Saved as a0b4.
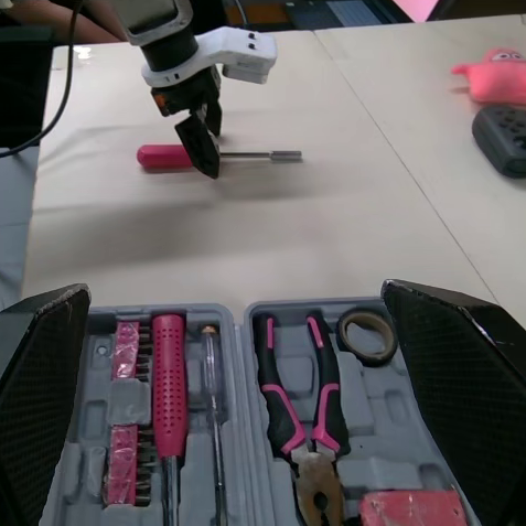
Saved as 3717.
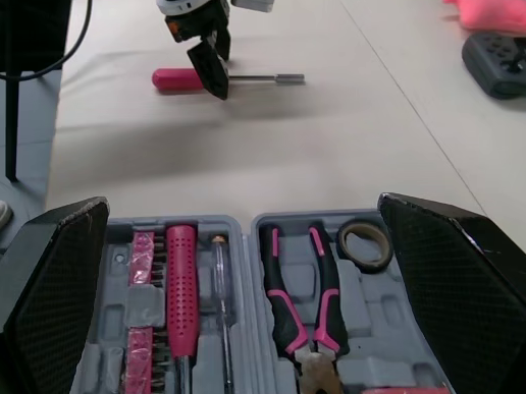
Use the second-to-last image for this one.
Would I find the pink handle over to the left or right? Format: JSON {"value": "left"}
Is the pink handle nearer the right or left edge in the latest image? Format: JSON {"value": "left"}
